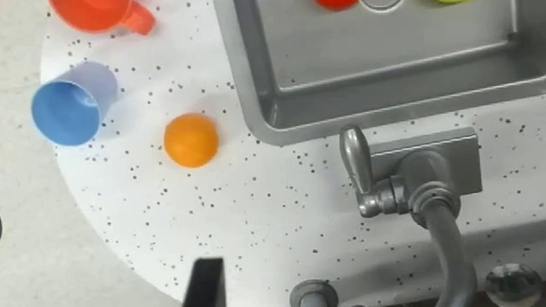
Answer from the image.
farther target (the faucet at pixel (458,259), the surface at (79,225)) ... The surface at (79,225).
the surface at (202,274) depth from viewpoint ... 5.6 inches.
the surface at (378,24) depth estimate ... 20.7 inches.
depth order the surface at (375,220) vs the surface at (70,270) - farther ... The surface at (70,270).
